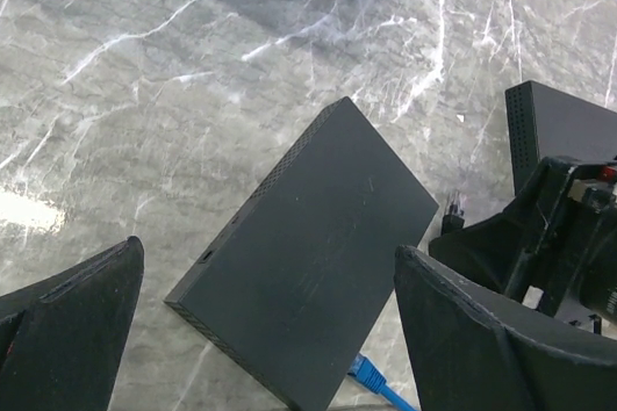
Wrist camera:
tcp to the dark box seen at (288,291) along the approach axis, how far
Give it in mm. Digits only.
32
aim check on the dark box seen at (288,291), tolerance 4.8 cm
no
